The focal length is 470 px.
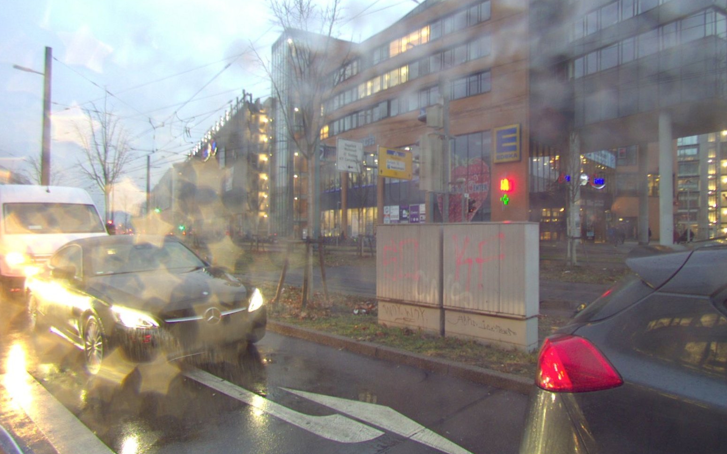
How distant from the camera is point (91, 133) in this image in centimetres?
1676

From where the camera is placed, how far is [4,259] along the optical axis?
9428 millimetres

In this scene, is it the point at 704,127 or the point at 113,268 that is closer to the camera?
the point at 113,268

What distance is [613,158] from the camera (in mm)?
62923

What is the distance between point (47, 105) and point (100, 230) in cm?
1518

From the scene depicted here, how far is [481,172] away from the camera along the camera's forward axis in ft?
135

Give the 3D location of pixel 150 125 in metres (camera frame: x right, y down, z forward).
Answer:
(-11.24, -5.25, 25.36)

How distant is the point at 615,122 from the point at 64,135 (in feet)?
117

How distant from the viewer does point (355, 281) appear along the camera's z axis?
619 inches

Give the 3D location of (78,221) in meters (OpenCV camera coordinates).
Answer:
(-6.89, -0.13, 11.77)

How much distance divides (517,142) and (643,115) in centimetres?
935

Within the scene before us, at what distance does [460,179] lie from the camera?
901 centimetres

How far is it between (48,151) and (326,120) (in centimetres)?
1947

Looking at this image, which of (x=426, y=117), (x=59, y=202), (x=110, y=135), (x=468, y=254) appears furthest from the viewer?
(x=110, y=135)

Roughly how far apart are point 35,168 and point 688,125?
43996 mm

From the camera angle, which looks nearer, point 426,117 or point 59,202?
point 426,117

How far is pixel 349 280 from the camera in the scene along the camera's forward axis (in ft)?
51.9

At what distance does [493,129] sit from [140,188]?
35990 millimetres

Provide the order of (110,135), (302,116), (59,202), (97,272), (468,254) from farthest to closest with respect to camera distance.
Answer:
(110,135), (59,202), (302,116), (97,272), (468,254)

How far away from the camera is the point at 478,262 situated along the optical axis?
5596 mm

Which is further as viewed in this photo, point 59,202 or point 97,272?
point 59,202

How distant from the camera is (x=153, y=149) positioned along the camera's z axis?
2535cm

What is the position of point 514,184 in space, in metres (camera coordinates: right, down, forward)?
(12.71, -3.45, 38.53)
